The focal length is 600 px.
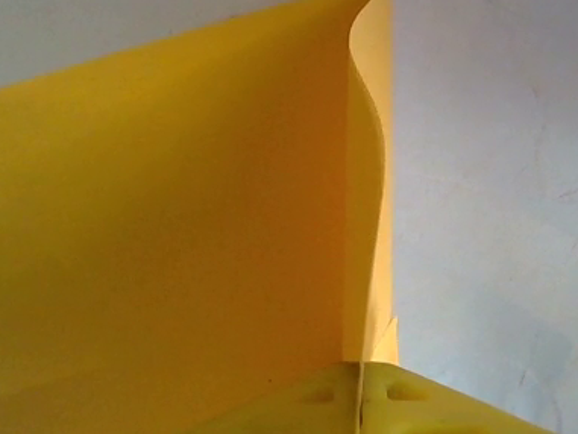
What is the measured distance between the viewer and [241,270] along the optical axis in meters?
0.129

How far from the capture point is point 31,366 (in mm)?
109

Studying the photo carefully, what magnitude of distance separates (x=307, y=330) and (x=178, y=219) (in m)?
0.054

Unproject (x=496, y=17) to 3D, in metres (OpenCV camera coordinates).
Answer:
(0.054, -0.052, 0.147)

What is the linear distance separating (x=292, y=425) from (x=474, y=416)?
2.2 cm

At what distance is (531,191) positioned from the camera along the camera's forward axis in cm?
20.4

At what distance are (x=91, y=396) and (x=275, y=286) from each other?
43 millimetres

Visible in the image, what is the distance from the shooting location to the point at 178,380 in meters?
0.132

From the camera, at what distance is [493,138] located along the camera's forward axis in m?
0.172

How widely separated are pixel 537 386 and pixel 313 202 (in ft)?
0.766

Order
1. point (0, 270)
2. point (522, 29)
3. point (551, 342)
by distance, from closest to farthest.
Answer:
point (0, 270) < point (522, 29) < point (551, 342)

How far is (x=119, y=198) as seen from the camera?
4.09 inches

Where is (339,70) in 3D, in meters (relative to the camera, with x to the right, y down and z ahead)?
(0.010, -0.030, 0.121)

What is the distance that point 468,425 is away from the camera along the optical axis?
71 millimetres

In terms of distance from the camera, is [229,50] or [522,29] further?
[522,29]

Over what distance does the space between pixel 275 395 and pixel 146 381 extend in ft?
0.175

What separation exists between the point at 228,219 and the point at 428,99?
60mm

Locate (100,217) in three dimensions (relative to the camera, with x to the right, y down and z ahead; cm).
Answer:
(-3.1, 0.0, 10.4)

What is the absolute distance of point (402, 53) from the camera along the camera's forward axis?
0.431 feet

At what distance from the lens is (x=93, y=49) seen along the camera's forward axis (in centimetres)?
9.0

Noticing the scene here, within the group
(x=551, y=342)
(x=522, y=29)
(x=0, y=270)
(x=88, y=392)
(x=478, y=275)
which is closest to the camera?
(x=0, y=270)

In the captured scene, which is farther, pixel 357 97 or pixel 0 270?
pixel 357 97

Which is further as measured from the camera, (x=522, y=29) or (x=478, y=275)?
(x=478, y=275)
